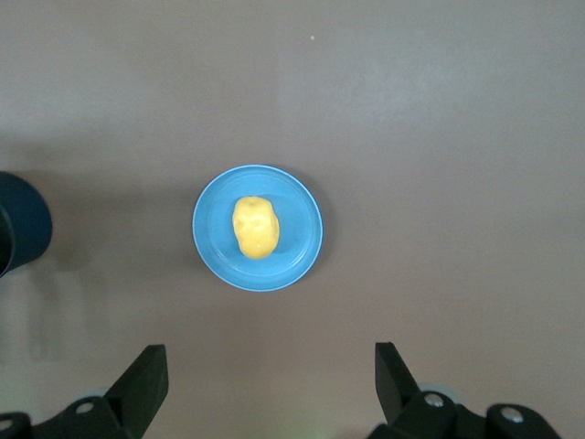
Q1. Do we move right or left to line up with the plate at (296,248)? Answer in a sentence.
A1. To bring the tool in line with the plate at (296,248), nudge it right.

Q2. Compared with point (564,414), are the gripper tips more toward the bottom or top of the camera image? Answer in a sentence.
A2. The gripper tips are closer to the top edge than point (564,414).

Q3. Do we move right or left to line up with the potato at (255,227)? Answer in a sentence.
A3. To bring the tool in line with the potato at (255,227), nudge it left.

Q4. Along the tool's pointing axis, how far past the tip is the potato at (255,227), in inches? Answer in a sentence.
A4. Measured along the approach axis, the fingertips are short of the potato at (255,227) by 12.9 in.

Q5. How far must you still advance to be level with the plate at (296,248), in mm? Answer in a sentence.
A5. Measured along the approach axis, the fingertips are short of the plate at (296,248) by 379 mm.

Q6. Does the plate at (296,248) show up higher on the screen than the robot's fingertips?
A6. Yes.

